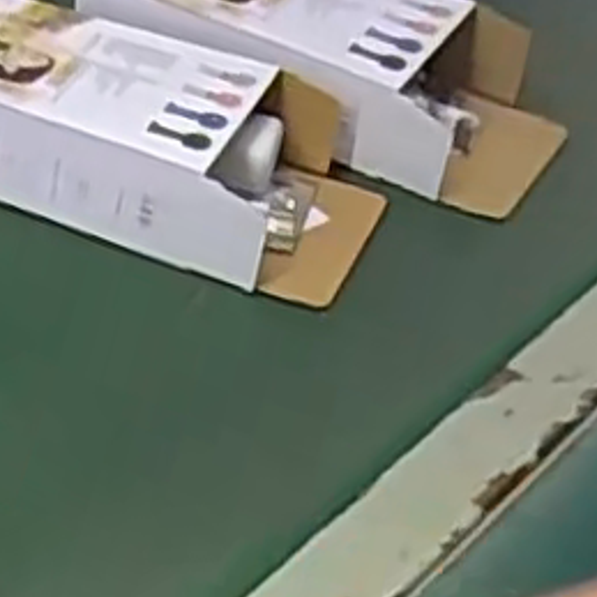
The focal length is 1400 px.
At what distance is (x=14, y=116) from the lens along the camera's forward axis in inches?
24.71

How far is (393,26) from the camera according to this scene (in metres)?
0.709

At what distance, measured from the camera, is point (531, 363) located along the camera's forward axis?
0.604 metres

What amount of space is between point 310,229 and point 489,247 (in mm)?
90

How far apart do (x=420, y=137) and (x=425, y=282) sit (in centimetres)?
7.2

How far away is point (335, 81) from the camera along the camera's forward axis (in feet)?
2.222

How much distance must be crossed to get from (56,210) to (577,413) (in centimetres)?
25.0

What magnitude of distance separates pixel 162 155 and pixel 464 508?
0.203 metres

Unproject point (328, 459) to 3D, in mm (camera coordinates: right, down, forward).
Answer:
(13, 72, 626)

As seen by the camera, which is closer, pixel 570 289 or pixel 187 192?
pixel 187 192

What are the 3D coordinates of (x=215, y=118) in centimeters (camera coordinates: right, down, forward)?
(-3.8, -8.3, 64.2)

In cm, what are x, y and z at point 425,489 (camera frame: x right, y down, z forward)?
(4.8, 7.3, 54.4)

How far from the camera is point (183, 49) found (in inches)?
26.69

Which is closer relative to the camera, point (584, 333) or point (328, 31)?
point (584, 333)

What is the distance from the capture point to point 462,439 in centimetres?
56.8

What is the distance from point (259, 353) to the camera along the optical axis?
63.1 centimetres

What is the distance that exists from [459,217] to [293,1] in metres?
0.142

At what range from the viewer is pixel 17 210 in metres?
0.653

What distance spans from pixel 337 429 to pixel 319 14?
22.0cm

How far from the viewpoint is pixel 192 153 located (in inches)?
24.45
